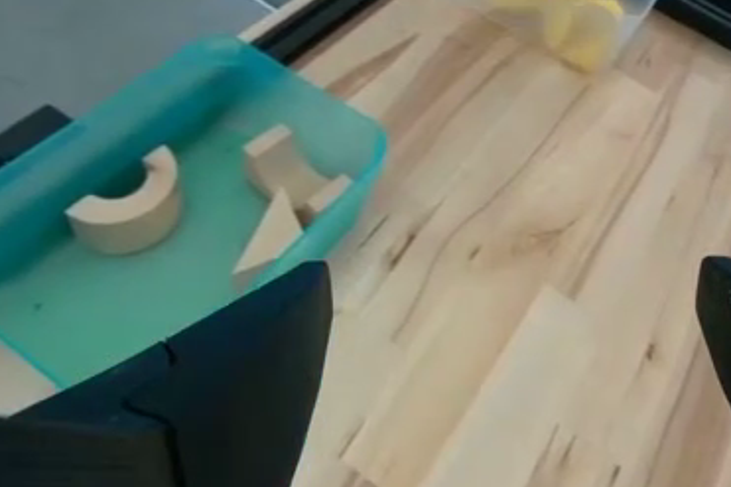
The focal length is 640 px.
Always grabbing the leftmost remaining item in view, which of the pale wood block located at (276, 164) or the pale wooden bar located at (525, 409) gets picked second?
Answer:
The pale wooden bar.
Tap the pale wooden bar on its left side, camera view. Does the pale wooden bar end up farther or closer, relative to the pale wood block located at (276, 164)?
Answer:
Farther.
